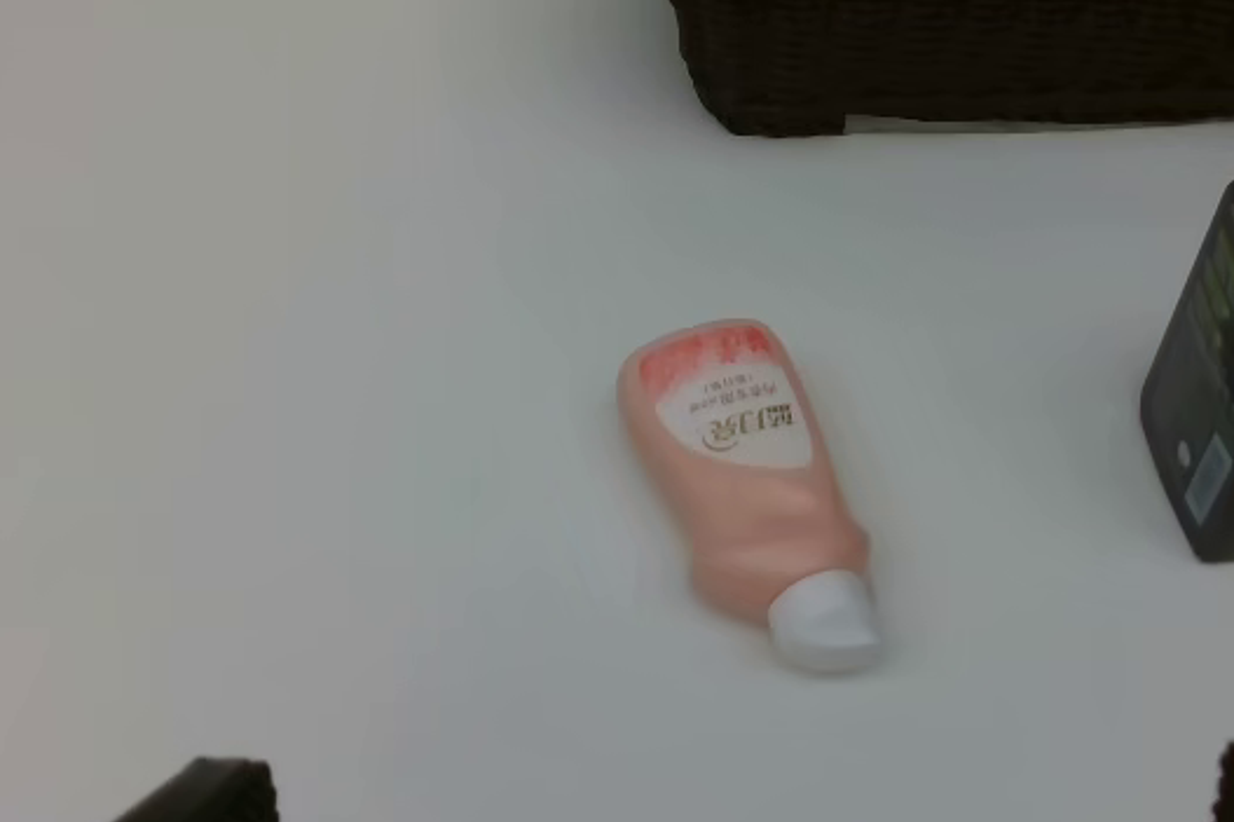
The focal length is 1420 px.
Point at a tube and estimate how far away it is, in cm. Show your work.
Position in the image: (745, 488)
Edge pixels: (681, 538), (834, 473)
Apparent span = sqrt((834 - 681)^2 + (538 - 473)^2) = 166 px
Physical span: about 4.8 cm
Distance = focal length * physical span / apparent span = 1420 * 4.8 / 166 = 41.1 cm
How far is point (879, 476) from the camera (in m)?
0.44
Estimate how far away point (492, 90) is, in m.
0.54
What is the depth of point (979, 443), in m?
0.45
